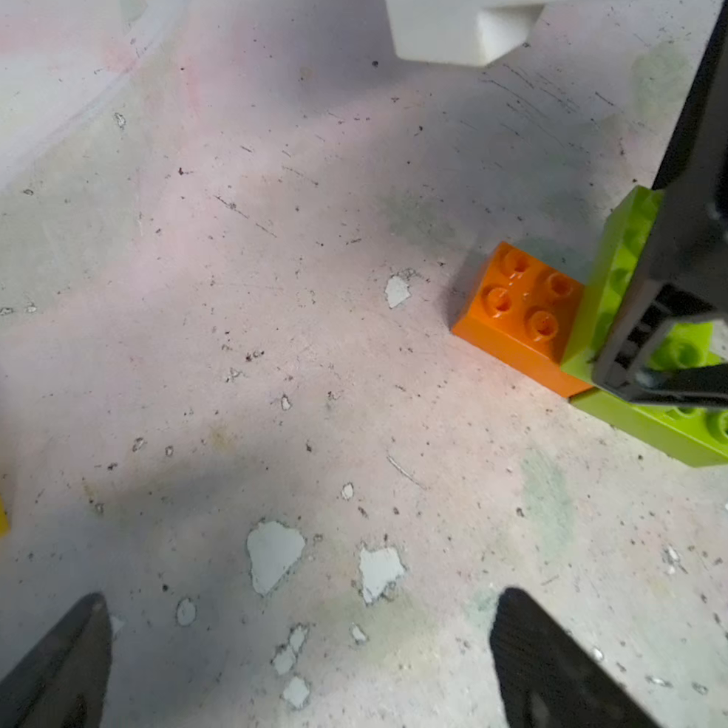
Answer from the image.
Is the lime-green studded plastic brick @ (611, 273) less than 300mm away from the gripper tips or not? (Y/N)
Y.
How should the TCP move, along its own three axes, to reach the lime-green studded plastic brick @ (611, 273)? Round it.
Right: 0.09m, then up: 0.03m, then forward: 0.08m.
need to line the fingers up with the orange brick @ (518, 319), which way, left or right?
Right.
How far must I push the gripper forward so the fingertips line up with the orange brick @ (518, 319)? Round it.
Approx. 0.09m.
